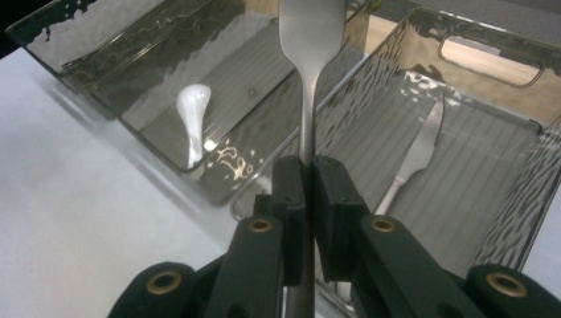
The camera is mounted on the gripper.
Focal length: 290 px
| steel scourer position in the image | Not in frame |
